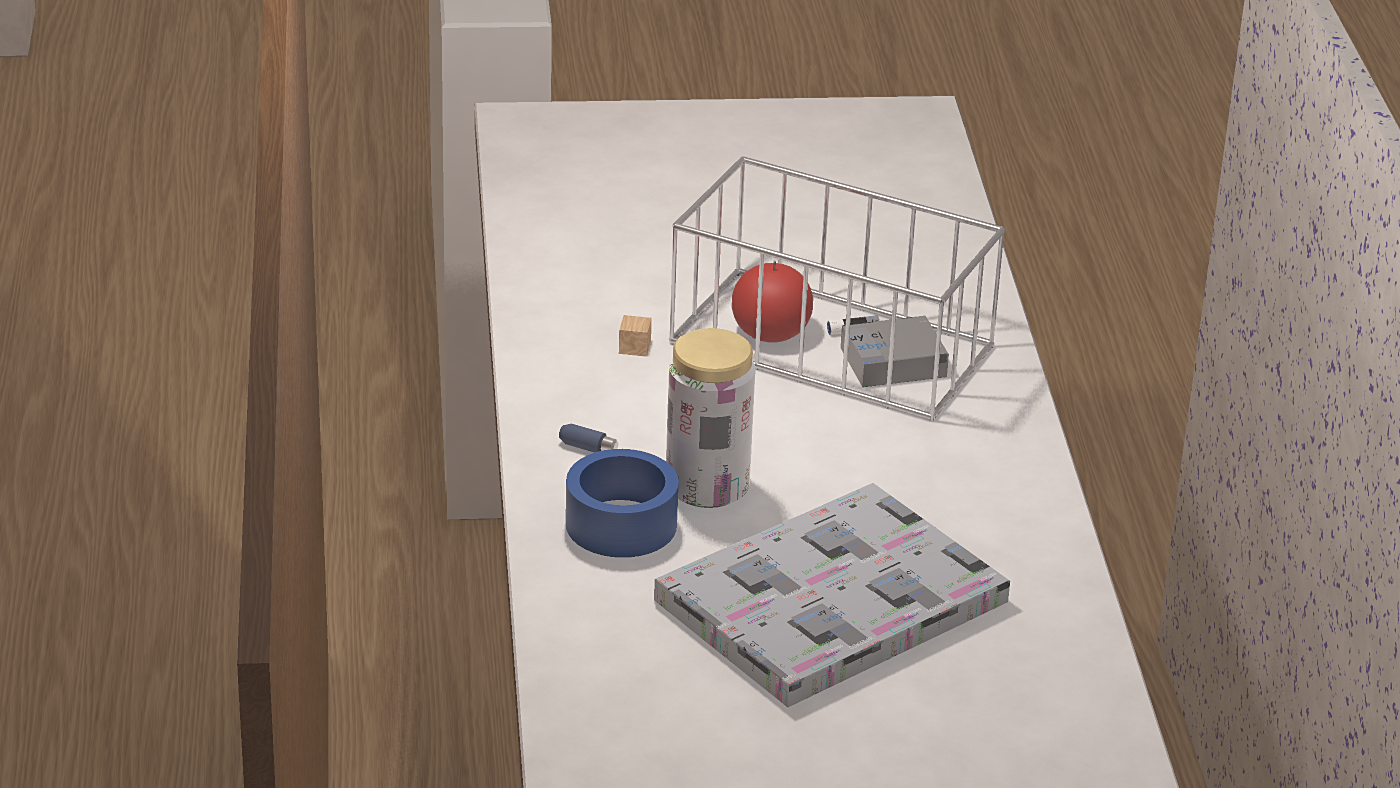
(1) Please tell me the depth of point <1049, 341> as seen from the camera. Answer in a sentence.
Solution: The distance between the lens and point <1049, 341> is 4.69 m.
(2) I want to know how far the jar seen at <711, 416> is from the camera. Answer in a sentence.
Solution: The distance from the camera to the jar seen at <711, 416> is 2.93 m.
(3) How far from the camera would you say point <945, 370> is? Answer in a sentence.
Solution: In this image, the depth of point <945, 370> is roughly 3.18 m.
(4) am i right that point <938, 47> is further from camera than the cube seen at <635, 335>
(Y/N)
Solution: Y
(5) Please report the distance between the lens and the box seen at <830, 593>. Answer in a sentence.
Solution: From the viewpoint of this photo, the box seen at <830, 593> is 2.85 m away.
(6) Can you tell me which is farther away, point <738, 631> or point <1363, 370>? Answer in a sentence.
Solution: In terms of distance to the camera, between point <738, 631> and point <1363, 370> the larger belongs to point <1363, 370>.
